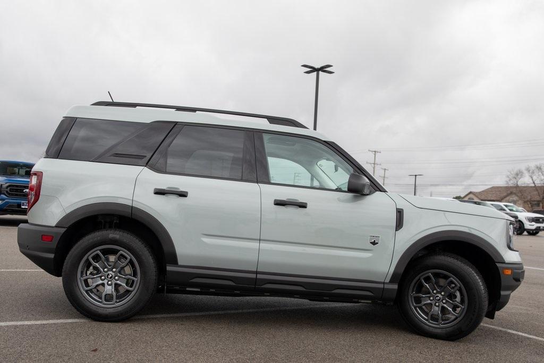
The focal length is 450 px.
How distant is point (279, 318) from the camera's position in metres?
4.70

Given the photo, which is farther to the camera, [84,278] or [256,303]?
[256,303]

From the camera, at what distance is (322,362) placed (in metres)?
3.44

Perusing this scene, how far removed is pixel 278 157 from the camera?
449 centimetres

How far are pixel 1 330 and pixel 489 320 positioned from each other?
4959 millimetres

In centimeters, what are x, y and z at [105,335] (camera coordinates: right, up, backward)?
(-139, -129, -381)

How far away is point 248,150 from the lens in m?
4.44

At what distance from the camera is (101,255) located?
13.7 ft

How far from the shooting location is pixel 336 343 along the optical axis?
3.93m

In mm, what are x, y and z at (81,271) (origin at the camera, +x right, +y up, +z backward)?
(-1745, -828, -4168)

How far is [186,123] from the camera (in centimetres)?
453

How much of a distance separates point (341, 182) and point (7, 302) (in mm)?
3572

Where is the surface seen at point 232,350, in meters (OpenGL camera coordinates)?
(-0.31, -1.34, -3.60)

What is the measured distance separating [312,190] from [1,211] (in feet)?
35.9

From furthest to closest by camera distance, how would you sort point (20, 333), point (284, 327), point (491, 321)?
point (491, 321), point (284, 327), point (20, 333)

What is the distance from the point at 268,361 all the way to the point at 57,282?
3.62 m

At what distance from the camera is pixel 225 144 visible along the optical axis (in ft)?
14.6

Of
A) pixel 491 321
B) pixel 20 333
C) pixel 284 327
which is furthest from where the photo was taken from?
pixel 491 321

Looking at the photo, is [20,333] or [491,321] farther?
[491,321]

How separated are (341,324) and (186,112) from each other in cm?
267

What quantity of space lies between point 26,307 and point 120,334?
1.27m

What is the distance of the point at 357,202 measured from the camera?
4258 millimetres
